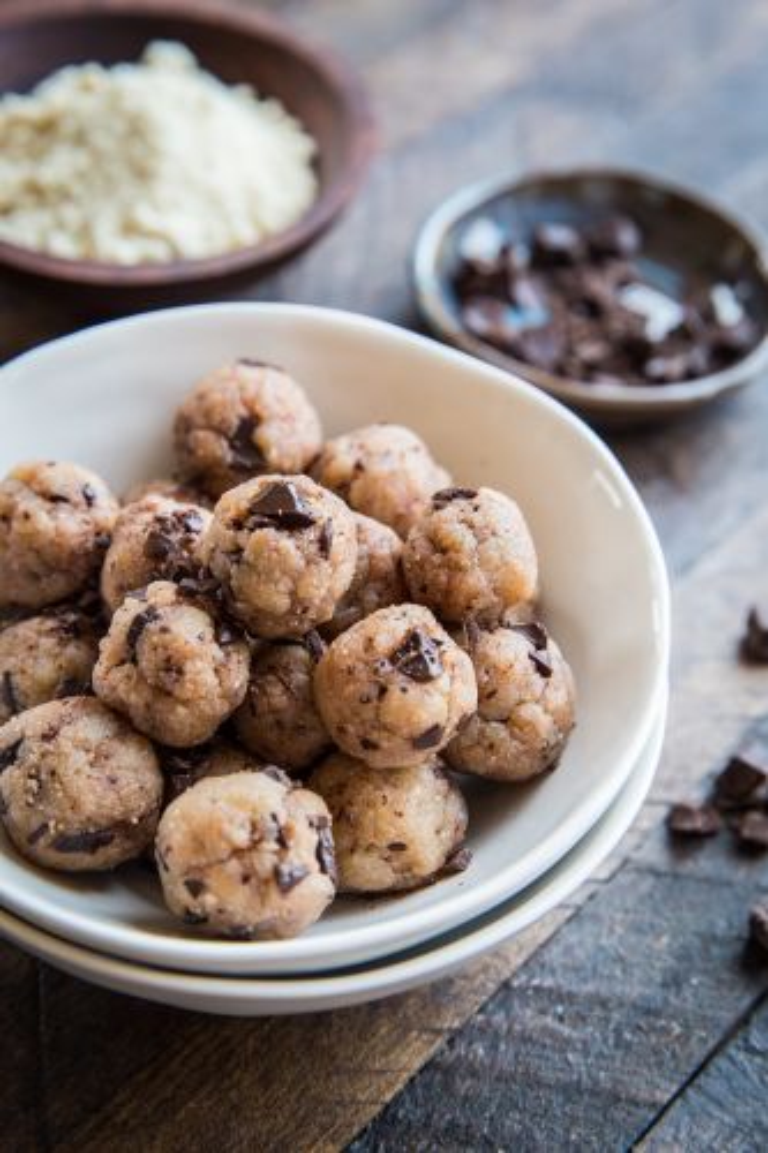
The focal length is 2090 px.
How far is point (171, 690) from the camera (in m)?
0.38
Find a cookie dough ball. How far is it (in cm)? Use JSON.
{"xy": [247, 856], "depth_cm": 36.1}
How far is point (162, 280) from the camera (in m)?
0.50
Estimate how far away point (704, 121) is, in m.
0.65
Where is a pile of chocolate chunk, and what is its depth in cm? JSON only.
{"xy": [593, 305], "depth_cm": 57.3}
